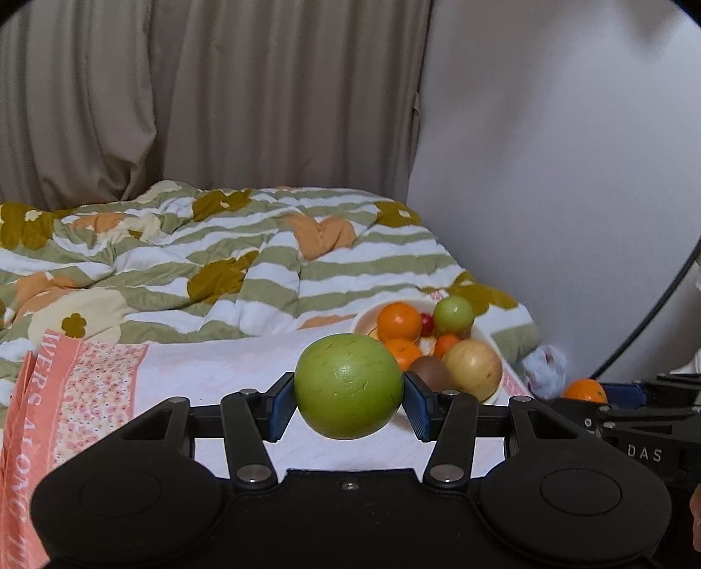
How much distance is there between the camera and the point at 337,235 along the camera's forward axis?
97.9cm

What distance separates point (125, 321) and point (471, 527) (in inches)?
30.77

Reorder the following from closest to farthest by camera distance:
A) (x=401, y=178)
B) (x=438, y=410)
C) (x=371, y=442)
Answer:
(x=438, y=410) → (x=371, y=442) → (x=401, y=178)

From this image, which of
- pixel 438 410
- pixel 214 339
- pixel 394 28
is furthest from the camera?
pixel 394 28

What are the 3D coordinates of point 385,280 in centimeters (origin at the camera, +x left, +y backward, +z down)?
(-9.2, -86.9, -6.7)

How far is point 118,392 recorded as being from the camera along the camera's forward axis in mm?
305

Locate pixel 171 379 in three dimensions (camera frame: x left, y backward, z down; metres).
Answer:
(0.211, -0.337, 0.087)

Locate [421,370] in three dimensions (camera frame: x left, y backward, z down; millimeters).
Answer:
(-70, -318, 65)

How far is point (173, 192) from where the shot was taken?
1067mm

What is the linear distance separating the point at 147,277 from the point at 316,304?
446mm

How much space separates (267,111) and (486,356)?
1275 millimetres

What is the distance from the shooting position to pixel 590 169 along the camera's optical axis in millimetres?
620

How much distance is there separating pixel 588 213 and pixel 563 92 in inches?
13.85

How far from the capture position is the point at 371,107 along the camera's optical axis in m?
1.27

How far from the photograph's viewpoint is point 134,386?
31.8 cm

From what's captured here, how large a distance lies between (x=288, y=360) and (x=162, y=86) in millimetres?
1216

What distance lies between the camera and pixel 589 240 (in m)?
0.67

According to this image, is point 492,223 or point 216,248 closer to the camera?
point 216,248

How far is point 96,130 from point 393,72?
1.25 meters

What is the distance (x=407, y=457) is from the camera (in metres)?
0.31

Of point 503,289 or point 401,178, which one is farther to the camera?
point 401,178

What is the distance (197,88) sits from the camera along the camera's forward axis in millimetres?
958

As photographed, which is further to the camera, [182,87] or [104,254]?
[182,87]
